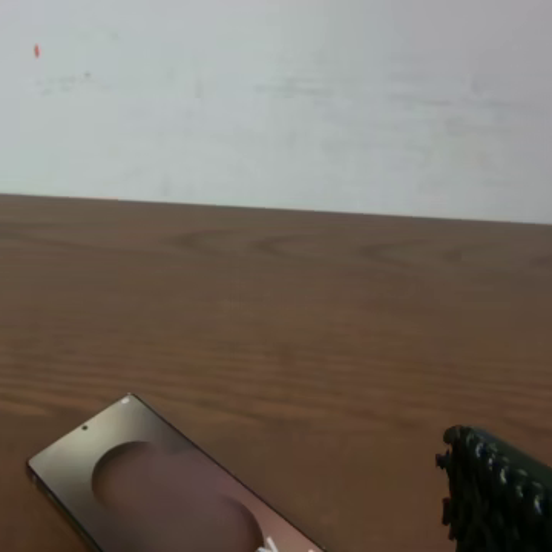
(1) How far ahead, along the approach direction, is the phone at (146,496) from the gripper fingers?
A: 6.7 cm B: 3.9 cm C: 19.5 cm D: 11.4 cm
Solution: D: 11.4 cm
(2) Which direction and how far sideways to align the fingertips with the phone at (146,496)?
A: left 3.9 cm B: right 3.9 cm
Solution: A: left 3.9 cm
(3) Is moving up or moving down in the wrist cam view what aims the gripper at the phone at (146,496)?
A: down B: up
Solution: A: down
